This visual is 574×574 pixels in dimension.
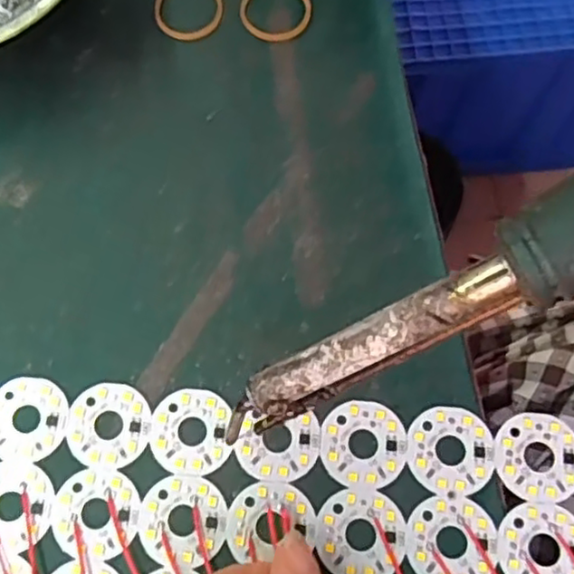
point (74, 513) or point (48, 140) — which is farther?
point (48, 140)

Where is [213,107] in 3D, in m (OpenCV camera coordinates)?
(-0.032, -0.077, 0.282)

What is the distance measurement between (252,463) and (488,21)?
2.717ft

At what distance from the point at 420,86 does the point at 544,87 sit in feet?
0.596

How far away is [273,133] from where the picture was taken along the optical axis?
0.278 m

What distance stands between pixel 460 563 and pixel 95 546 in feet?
0.410

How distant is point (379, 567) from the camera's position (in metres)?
0.220

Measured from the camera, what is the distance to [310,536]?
0.223m

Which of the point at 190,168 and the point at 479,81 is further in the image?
the point at 479,81

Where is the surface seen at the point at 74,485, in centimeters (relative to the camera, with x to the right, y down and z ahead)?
(-7.6, 7.1, 22.7)

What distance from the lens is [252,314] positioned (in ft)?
0.823

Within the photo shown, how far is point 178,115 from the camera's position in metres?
0.281

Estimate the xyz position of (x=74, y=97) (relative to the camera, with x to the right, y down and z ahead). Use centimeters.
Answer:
(-9.3, -8.3, 28.3)

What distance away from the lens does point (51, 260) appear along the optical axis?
10.06 inches

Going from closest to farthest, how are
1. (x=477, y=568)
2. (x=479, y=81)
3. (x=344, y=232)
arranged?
(x=477, y=568) → (x=344, y=232) → (x=479, y=81)

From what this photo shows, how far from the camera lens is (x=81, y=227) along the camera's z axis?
261 millimetres

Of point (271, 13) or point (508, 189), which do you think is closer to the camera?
point (271, 13)

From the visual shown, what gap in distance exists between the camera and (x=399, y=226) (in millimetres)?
262

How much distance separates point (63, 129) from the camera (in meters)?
0.278

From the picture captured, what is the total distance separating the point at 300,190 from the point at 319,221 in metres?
0.016

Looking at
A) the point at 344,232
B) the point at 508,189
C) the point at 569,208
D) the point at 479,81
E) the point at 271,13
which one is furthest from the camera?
the point at 508,189

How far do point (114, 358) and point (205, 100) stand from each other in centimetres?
11.8

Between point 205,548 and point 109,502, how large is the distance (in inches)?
1.49
